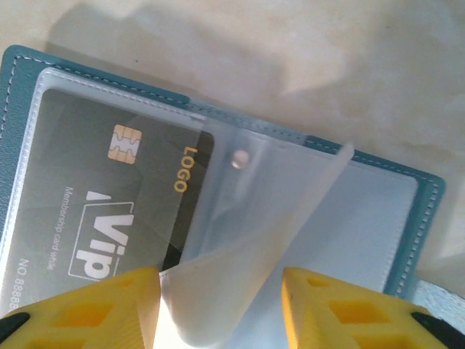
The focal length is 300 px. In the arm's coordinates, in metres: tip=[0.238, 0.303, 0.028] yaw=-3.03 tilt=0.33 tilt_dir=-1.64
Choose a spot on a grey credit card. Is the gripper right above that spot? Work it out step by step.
Grey credit card: at (121, 203)
Going straight down, the gripper lands at: (219, 265)
Error right in the image ≈ -0.033 m
Error up in the image ≈ 0.024 m
Image right, in the arm's axes = (cos(yaw), sin(yaw)) = (cos(-3.03), sin(-3.03)) = (-0.994, -0.111)
Image up, in the arm's axes = (-sin(yaw), cos(yaw)) = (0.111, -0.994)
Move = error right * image right + error up * image up = -0.033 * (-0.994, -0.111) + 0.024 * (0.111, -0.994) = (0.035, -0.020) m
Target = tip + move = (0.238, 0.303) + (0.035, -0.020) = (0.273, 0.283) m
Distance to move = sqrt(0.035^2 + (-0.020)^2) = 0.040 m
Lined up (within 0.02 m)? 0.040 >= 0.02, so no
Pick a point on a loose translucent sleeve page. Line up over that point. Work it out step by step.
Loose translucent sleeve page: at (273, 235)
Going straight down, the gripper lands at: (219, 265)
Error right in the image ≈ 0.019 m
Error up in the image ≈ 0.010 m
Image right, in the arm's axes = (cos(yaw), sin(yaw)) = (cos(-3.03), sin(-3.03)) = (-0.994, -0.111)
Image up, in the arm's axes = (-sin(yaw), cos(yaw)) = (0.111, -0.994)
Move = error right * image right + error up * image up = 0.019 * (-0.994, -0.111) + 0.010 * (0.111, -0.994) = (-0.018, -0.012) m
Target = tip + move = (0.238, 0.303) + (-0.018, -0.012) = (0.220, 0.291) m
Distance to move = sqrt((-0.018)^2 + (-0.012)^2) = 0.022 m
Lined up before the move (within 0.02 m)? 0.022 >= 0.02, so no
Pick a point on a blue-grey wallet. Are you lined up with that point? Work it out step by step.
Blue-grey wallet: at (5, 134)
Going straight down, the gripper lands at: (219, 265)
Error right in the image ≈ -0.069 m
Error up in the image ≈ 0.046 m
Image right, in the arm's axes = (cos(yaw), sin(yaw)) = (cos(-3.03), sin(-3.03)) = (-0.994, -0.111)
Image up, in the arm's axes = (-sin(yaw), cos(yaw)) = (0.111, -0.994)
Move = error right * image right + error up * image up = -0.069 * (-0.994, -0.111) + 0.046 * (0.111, -0.994) = (0.074, -0.038) m
Target = tip + move = (0.238, 0.303) + (0.074, -0.038) = (0.312, 0.265) m
Distance to move = sqrt(0.074^2 + (-0.038)^2) = 0.083 m
Lined up (within 0.02 m)? 0.083 >= 0.02, so no
